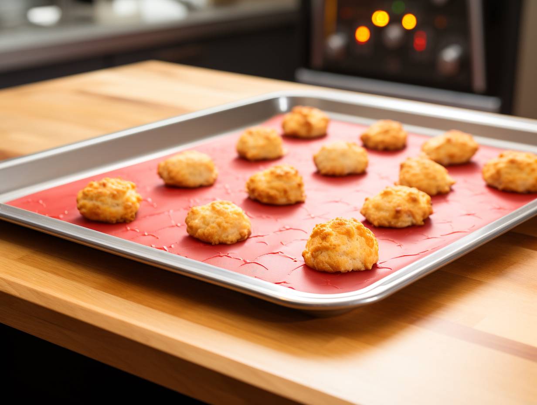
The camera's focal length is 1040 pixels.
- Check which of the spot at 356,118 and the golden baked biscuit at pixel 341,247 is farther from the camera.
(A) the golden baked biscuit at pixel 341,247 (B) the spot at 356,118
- B
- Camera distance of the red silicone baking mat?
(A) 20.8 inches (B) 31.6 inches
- B
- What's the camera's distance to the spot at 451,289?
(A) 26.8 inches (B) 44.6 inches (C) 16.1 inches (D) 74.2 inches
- A
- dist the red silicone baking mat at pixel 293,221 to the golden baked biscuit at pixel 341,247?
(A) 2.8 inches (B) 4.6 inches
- B
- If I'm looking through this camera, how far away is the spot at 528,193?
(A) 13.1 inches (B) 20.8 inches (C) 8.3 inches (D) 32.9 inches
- D
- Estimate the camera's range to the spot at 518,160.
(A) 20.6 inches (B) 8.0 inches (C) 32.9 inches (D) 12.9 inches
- C
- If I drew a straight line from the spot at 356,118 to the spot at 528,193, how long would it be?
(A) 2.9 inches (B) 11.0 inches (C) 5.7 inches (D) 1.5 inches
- B
